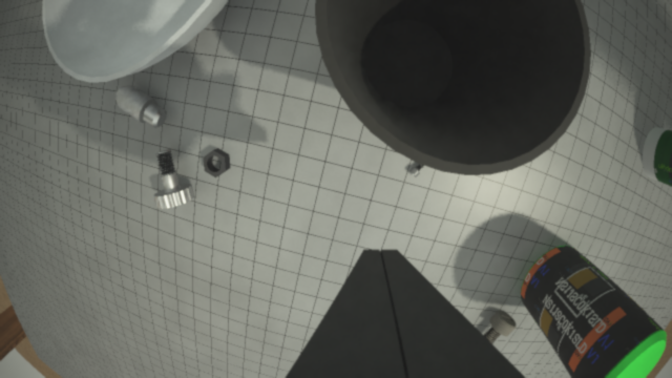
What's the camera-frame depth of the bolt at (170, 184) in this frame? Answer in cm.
Around 17.6 cm.
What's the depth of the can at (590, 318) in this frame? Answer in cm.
Around 12.0 cm.
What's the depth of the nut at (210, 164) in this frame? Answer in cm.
Around 18.6 cm.
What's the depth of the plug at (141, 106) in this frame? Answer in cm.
Around 16.3 cm.
